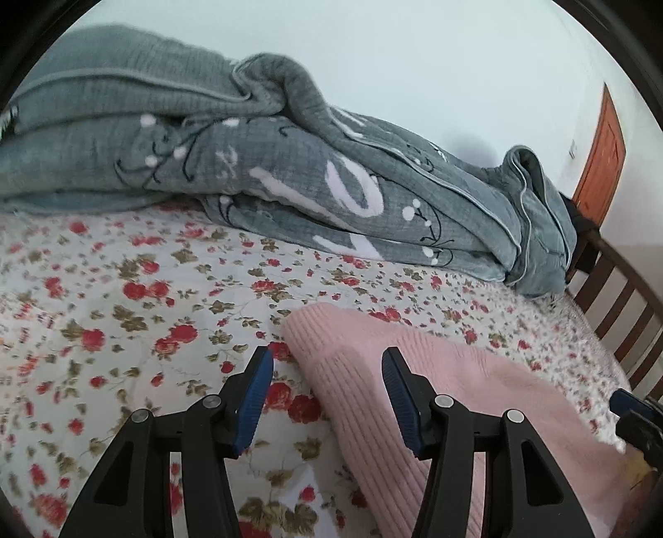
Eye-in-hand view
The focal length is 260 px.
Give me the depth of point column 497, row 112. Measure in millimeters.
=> 573 millimeters
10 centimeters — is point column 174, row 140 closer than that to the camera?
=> no
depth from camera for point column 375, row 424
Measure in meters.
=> 0.112 meters
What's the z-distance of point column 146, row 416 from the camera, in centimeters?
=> 6.0 centimeters
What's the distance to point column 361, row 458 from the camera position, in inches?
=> 4.1 inches
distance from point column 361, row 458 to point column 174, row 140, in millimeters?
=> 320 millimeters
